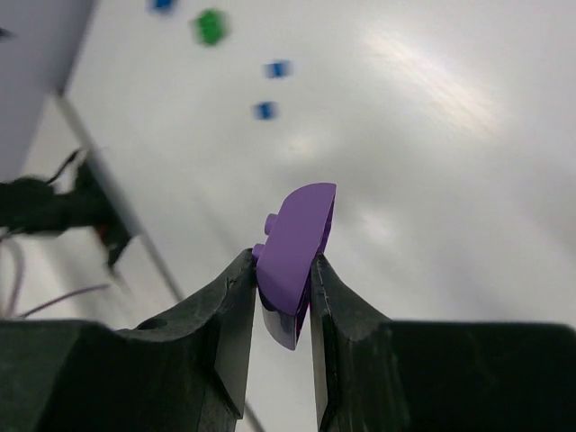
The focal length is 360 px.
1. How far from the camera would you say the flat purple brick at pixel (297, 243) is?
Close to 0.137 meters.
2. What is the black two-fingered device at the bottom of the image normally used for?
It is normally used for grasping and holding objects.
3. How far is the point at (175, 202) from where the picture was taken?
Looks like 0.513 meters.
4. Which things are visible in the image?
A black gripper, a purple brick, small blue pieces, a green piece, a pale surface, and dark equipment with cables are visible.
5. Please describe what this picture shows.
A black two-fingered gripper holds an object above a pale, shiny surface on which several small coloured pieces lie out of focus.
